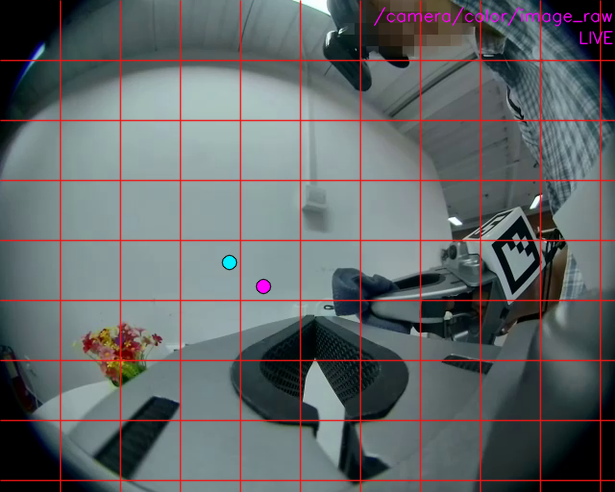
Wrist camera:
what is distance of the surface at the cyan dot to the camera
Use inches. 16.0 inches
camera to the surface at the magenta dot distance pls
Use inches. 17.3 inches
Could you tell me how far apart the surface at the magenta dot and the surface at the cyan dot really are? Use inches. 5.1 inches
